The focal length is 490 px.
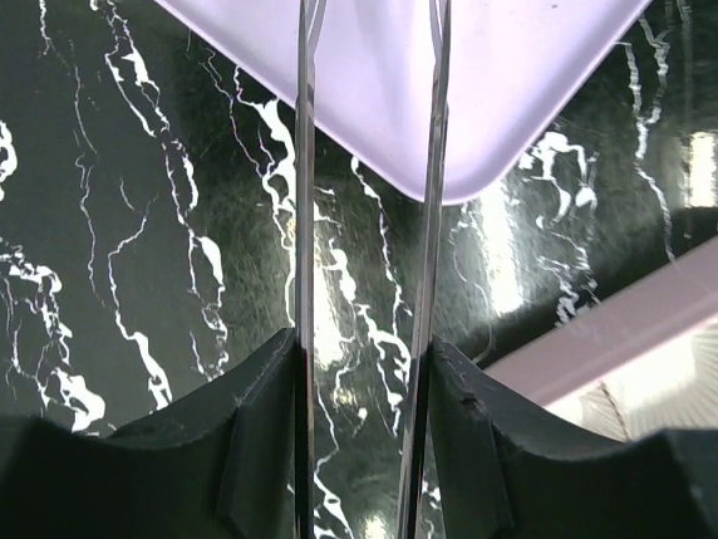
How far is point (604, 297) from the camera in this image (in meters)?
0.249

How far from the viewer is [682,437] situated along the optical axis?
0.035 meters

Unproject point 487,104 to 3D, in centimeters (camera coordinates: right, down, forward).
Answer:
(6.0, -7.7, 22.9)

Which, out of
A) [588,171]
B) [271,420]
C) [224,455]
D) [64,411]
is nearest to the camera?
[224,455]

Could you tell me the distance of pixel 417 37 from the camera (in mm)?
226

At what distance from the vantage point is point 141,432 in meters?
0.071

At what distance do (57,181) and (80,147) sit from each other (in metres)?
0.024

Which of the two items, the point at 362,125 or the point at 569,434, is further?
the point at 362,125

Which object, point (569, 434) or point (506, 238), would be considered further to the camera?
point (506, 238)

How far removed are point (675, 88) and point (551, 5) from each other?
0.228ft

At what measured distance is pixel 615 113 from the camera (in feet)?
0.745

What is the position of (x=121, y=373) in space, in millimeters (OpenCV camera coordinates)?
(-142, 62, 293)

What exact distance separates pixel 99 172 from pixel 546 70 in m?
0.230

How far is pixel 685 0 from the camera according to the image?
0.697 feet

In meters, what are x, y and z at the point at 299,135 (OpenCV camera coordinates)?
(-0.029, -0.065, 0.241)

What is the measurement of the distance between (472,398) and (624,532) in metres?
0.051

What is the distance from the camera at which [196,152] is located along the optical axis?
10.00 inches

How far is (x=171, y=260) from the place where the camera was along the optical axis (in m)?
0.271

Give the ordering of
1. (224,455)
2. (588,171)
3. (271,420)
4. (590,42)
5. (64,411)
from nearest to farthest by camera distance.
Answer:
(224,455) < (271,420) < (590,42) < (588,171) < (64,411)

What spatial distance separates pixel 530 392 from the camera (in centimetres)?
22.0

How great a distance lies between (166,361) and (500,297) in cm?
19.4

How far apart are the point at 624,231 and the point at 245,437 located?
224 mm
